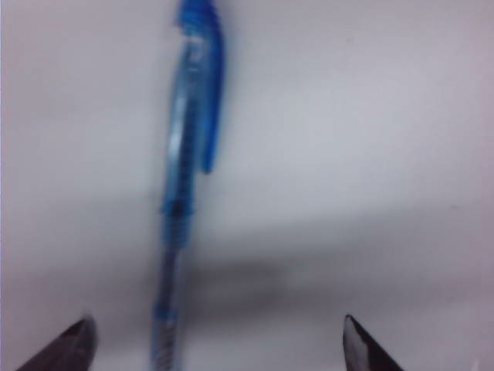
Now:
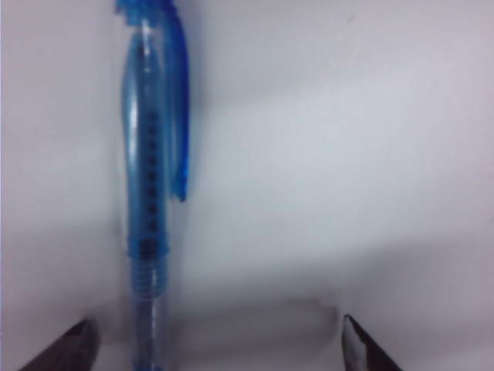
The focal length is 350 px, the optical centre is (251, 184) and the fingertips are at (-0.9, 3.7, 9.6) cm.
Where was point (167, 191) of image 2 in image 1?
[197, 163]
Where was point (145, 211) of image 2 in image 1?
[178, 178]
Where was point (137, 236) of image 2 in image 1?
[170, 197]
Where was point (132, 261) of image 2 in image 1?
[163, 217]
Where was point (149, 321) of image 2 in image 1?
[172, 269]
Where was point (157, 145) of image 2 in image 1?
[193, 126]
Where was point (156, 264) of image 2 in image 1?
[182, 222]
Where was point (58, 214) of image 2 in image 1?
[103, 184]
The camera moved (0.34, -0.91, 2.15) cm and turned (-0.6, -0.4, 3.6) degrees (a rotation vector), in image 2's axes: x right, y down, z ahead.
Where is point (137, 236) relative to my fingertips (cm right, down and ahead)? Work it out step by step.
Match in image 1: (170, 197)
Lens distortion: small
With the camera's turn undone = (170, 197) rotated by (0.6, 0.4, -3.6) degrees = (173, 198)
Disparity in y = 198 - 236 = -38 px
Pixels from centre = 198 - 184 = 14 px
Depth = (focal length * move down - pixels from centre * move ahead) / disparity = (350 * (-0.91) - 14 * 2.15) / (-38) = (-318.5 - 30.1) / (-38) = -348.6 / (-38) = 9.2 cm
Right of the camera = (x - centre x) * depth / focal length = (137 - 251) * 9.2 / 350 = -3.0 cm
Down from the camera = (y - centre y) * depth / focal length = (236 - 184) * 9.2 / 350 = 1.4 cm
From the fingertips = (right, down, depth) - fingertips = (-3.0, 1.4, 9.2) - (-0.9, 3.7, 9.6) = (-2.1, -2.3, -0.4) cm
If I closed now, would that point be between the fingertips? no
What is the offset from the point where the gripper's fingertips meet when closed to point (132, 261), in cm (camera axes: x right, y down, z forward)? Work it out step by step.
Match in image 1: (163, 217)
Lens distortion: small
With the camera's turn undone = (163, 217) rotated by (0.6, 0.4, -3.6) degrees = (168, 219)
Disparity in y = 219 - 261 = -42 px
Pixels from centre = 219 - 184 = 35 px
Depth = (focal length * move down - pixels from centre * move ahead) / disparity = (350 * (-0.91) - 35 * 2.15) / (-42) = (-318.5 - 75.25) / (-42) = -393.75 / (-42) = 9.4 cm
Right of the camera = (x - centre x) * depth / focal length = (132 - 251) * 9.4 / 350 = -3.2 cm
Down from the camera = (y - centre y) * depth / focal length = (261 - 184) * 9.4 / 350 = 2.1 cm
From the fingertips = (right, down, depth) - fingertips = (-3.2, 2.1, 9.4) - (-0.9, 3.7, 9.6) = (-2.3, -1.6, -0.2) cm
If I closed now, would that point be between the fingertips? maybe
